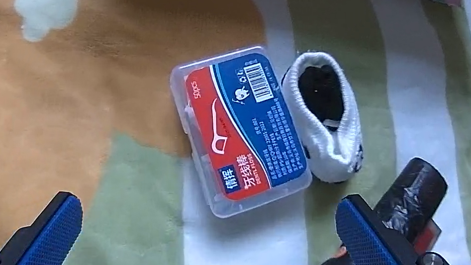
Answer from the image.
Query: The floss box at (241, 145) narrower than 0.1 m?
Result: Yes
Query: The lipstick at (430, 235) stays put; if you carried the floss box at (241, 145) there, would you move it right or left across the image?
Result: Right
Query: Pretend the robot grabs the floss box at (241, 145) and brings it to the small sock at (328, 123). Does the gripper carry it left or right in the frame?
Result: Right
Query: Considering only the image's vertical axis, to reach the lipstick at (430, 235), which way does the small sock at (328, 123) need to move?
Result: Down
